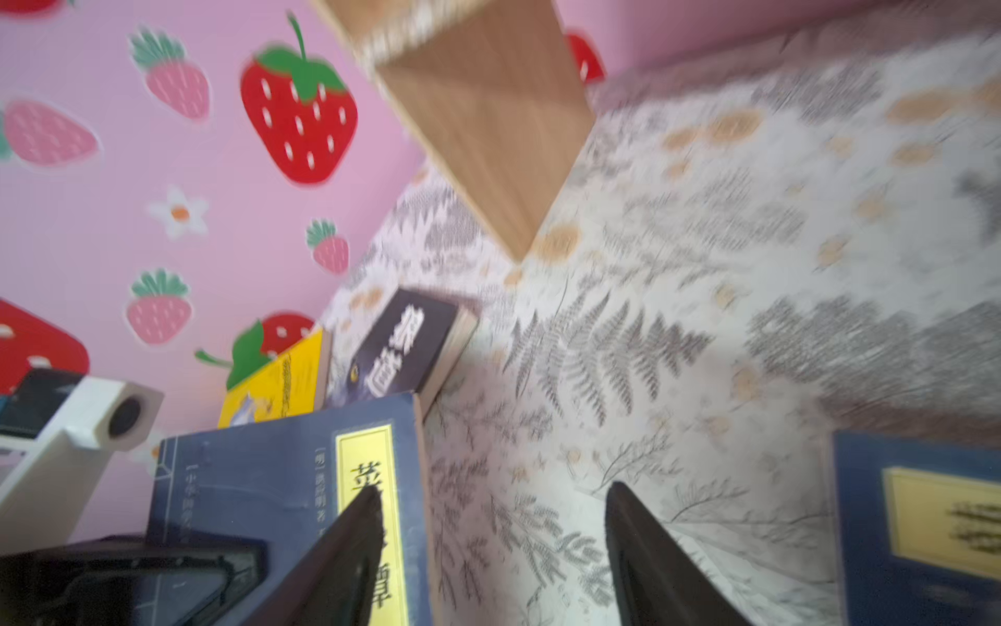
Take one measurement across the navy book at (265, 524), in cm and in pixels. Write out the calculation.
True size ≈ 14.0 cm
Edge pixels: (147, 537), (429, 508)
Size in pixels = √((429 − 147)² + (537 − 508)²) = 283 px
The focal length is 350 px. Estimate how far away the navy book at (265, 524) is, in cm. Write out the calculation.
Distance = focal length × true size ÷ size in pixels = 350 × 14.0 ÷ 283 = 17.3 cm
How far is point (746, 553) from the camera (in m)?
0.170
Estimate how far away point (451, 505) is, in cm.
26.8
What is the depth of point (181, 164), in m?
0.464
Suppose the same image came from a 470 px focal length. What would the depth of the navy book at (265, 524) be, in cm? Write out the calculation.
Distance = focal length × true size ÷ size in pixels = 470 × 14.0 ÷ 283 = 23.3 cm
